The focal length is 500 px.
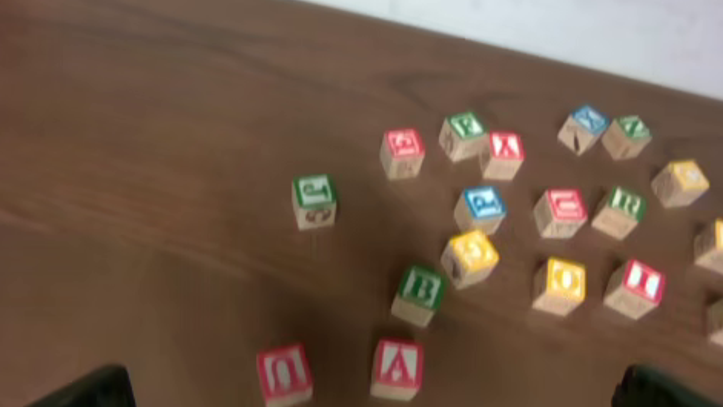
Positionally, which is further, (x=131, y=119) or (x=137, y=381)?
(x=131, y=119)

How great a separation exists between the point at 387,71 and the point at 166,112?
22.5 centimetres

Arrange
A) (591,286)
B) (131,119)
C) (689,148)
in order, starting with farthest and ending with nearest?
(689,148), (131,119), (591,286)

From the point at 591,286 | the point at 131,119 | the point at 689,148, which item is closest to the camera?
the point at 591,286

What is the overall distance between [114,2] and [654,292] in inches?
23.53

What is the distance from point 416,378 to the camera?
0.321 m

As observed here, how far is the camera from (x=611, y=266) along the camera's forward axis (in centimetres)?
42.2

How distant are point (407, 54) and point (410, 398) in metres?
0.367

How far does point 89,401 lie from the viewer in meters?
0.085

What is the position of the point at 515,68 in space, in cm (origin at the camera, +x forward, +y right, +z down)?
(55.9, 17.2, -15.1)

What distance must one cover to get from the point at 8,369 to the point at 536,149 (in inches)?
18.34

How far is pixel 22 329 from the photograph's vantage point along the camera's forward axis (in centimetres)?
34.1

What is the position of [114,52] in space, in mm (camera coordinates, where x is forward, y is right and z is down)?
(504, -247, -150)

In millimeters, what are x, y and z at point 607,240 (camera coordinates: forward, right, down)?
(437, 218, 33)

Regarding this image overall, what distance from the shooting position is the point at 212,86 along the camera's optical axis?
0.493 meters

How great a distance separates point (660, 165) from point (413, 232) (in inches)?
10.95

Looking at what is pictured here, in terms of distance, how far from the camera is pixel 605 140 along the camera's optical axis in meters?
0.501

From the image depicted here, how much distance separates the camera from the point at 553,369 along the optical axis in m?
0.365

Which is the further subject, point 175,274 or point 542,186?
point 542,186

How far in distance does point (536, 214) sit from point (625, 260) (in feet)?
0.282

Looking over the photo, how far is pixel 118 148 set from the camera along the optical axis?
43.7cm

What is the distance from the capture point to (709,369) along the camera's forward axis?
1.238 ft

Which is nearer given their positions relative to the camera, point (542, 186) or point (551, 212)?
point (551, 212)
